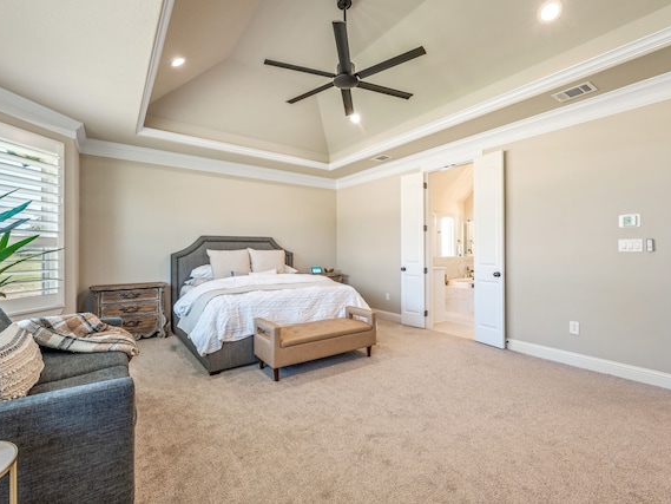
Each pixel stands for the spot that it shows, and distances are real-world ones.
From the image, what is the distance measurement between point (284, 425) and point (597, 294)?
3.19 m

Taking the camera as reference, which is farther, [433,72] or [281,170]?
[281,170]

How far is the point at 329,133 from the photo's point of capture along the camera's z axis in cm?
557

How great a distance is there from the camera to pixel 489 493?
5.47ft

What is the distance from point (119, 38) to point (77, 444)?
2431 millimetres

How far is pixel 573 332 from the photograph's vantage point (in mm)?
3468

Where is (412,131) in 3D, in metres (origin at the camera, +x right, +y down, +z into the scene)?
(0.99, -1.56, 4.34)

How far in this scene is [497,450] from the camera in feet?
6.61

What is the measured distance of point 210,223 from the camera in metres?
5.29

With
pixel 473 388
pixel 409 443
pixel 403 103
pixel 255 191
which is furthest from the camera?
pixel 255 191

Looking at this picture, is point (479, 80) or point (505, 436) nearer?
point (505, 436)

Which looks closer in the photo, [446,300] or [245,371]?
[245,371]

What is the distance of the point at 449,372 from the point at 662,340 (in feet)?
5.94

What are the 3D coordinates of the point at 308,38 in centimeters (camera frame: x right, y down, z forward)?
(-31, -242, 378)

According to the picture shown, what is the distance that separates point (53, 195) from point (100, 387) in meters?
3.05

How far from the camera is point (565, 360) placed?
138 inches

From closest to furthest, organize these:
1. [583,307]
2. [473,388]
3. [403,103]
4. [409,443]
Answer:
1. [409,443]
2. [473,388]
3. [583,307]
4. [403,103]

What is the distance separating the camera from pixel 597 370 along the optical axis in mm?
3276

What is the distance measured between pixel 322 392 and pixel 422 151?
366 cm

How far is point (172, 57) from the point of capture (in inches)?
135

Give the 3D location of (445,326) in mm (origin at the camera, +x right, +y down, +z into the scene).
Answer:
(1713, 1160, 5232)

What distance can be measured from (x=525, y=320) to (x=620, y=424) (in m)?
1.62

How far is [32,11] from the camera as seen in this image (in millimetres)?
1973
